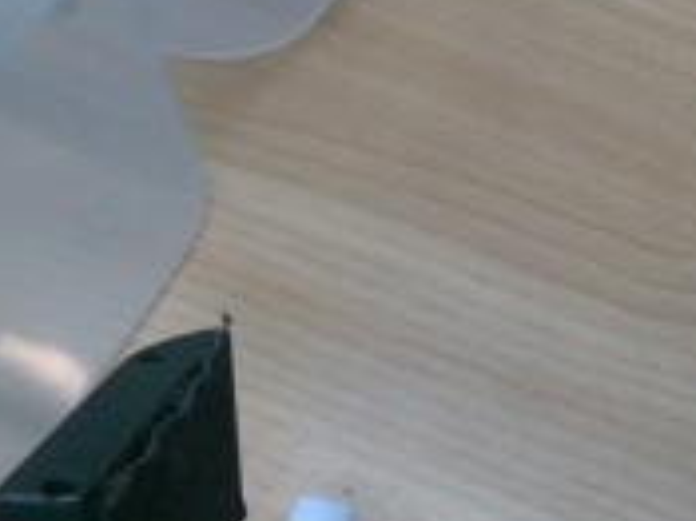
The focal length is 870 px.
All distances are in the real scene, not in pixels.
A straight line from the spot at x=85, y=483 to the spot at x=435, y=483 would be 5 inches long.
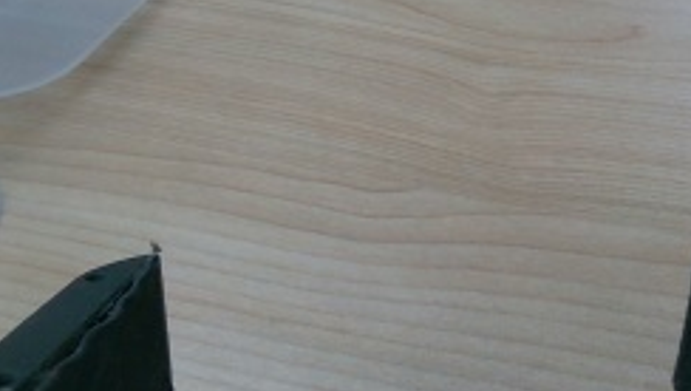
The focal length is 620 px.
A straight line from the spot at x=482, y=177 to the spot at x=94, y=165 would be 5 inches long.
